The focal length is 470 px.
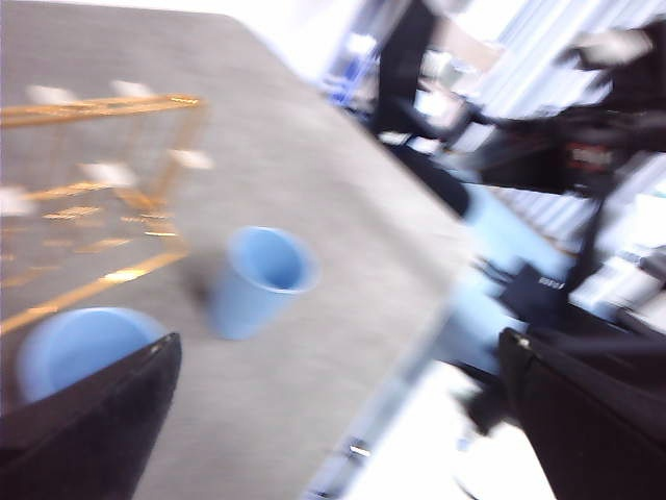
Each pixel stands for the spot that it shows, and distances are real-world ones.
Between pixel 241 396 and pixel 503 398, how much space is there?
12.48 inches

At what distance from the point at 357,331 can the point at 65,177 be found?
0.384m

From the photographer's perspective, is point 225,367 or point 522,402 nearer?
point 522,402

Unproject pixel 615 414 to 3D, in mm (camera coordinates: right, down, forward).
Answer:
(50, 30, 87)

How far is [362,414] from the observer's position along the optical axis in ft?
1.741

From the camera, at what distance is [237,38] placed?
97.4 cm

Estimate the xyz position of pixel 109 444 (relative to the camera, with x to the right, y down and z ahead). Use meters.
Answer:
(-0.047, 0.040, 0.098)

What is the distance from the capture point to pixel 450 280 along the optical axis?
32.14 inches

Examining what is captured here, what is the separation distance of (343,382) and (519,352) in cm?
44.7

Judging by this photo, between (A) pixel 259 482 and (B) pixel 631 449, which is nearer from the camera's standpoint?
(B) pixel 631 449

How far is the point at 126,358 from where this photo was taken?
0.369ft

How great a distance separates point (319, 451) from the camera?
1.553 feet

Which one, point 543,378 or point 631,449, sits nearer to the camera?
point 631,449

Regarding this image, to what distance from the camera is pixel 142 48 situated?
0.761 meters

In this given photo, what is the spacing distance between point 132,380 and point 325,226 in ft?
2.033

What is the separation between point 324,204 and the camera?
0.758 m

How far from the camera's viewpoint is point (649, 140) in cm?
37.3
